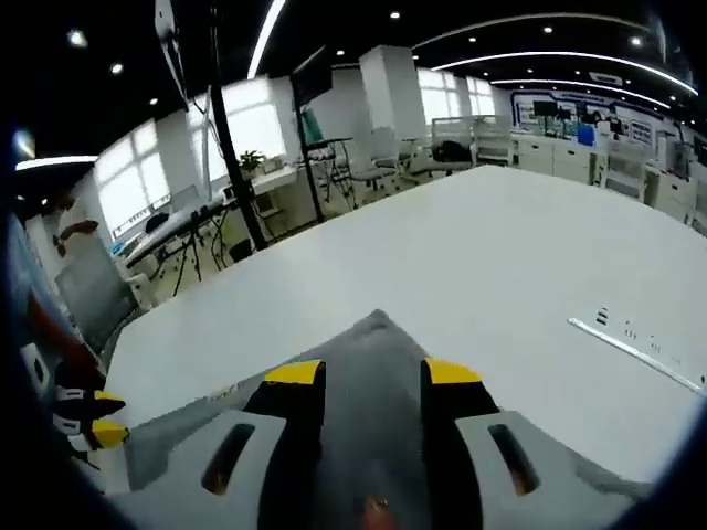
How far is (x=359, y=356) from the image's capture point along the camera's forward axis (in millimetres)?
186

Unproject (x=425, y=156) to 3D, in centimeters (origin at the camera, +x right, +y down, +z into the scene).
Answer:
(79.2, -133.1, 279.0)

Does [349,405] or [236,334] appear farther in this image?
[236,334]

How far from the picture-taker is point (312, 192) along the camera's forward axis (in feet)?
5.381

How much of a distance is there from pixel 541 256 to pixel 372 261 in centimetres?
23.1

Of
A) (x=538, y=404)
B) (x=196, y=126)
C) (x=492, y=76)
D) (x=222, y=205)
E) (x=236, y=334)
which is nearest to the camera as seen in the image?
(x=538, y=404)

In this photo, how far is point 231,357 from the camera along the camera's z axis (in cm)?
20.3

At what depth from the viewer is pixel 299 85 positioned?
1311 mm

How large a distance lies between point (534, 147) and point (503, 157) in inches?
15.20

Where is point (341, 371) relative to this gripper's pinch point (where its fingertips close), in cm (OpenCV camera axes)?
(-3.0, 3.8, 4.7)

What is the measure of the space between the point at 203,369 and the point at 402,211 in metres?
0.424

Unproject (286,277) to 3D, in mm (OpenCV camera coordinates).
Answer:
(-114, 29, 325)

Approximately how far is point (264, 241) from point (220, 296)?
1.205ft

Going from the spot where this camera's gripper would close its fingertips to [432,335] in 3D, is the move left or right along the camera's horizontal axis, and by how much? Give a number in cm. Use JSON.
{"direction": "right", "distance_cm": 4.7}

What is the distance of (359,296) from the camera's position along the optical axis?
256 millimetres

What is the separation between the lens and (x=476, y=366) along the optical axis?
151mm

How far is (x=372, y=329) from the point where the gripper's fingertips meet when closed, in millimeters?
83

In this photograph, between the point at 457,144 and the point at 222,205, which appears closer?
the point at 222,205

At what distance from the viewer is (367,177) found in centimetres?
262.8

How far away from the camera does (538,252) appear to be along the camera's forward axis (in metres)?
0.248

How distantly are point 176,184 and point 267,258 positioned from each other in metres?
4.610

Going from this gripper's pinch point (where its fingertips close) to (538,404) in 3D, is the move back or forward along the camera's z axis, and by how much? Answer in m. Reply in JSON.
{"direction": "back", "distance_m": 0.024}

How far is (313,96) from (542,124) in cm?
521.0

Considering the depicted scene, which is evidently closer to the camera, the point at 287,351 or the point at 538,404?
the point at 538,404

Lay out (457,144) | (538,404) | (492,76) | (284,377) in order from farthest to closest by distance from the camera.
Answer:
(492,76) → (457,144) → (538,404) → (284,377)

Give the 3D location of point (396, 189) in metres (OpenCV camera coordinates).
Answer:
(0.445, -0.994, 3.280)

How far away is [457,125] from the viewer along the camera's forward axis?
2.172m
